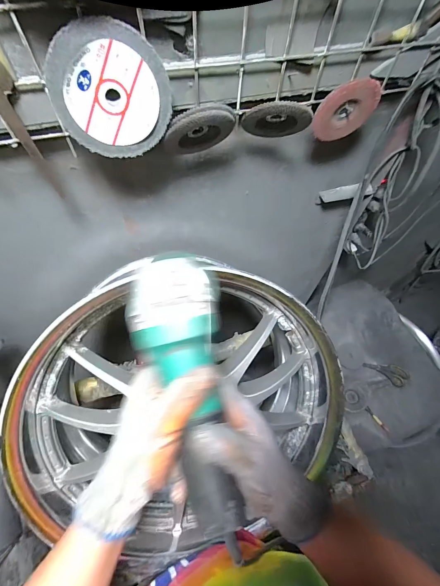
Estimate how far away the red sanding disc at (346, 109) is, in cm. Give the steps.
Endpoints: (314, 137), (378, 81)
Actual size ~ 12.1 cm
Size in pixels = sqrt((378 - 314)**2 + (137 - 81)**2) = 85 px
Focal length ~ 280 px
Depth = focal length * actual size / size in pixels = 280 * 12.1 / 85 = 39.9 cm
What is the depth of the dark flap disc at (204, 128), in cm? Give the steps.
Endpoints: (163, 142), (235, 115)
Actual size ~ 9.8 cm
Size in pixels = sqrt((235 - 163)**2 + (142 - 115)**2) = 77 px
Depth = focal length * actual size / size in pixels = 280 * 9.8 / 77 = 35.6 cm
